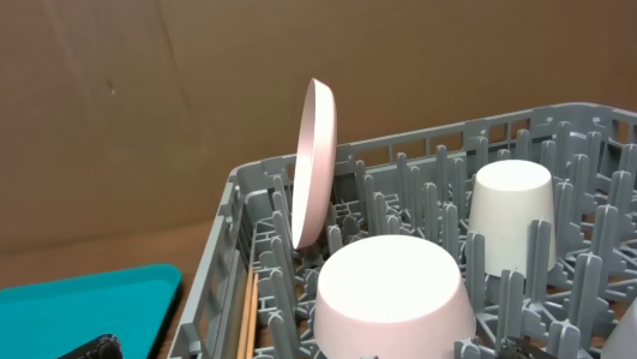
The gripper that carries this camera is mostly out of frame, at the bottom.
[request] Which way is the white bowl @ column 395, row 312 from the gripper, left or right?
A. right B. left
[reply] A
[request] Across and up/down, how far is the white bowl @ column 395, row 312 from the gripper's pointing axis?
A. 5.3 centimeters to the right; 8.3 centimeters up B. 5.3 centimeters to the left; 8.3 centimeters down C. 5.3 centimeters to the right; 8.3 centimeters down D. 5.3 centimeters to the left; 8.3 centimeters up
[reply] C
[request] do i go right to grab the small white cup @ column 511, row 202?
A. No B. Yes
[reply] B
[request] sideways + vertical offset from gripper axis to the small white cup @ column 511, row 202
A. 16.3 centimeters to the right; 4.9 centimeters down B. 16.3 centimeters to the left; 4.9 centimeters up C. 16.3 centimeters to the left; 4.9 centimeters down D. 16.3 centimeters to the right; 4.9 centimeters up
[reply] A
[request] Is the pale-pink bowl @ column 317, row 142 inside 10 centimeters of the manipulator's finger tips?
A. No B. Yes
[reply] A
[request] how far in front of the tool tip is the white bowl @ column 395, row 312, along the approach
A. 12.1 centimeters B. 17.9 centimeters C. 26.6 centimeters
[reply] A
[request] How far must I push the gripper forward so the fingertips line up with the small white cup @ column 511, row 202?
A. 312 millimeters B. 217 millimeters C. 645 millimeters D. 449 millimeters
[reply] B
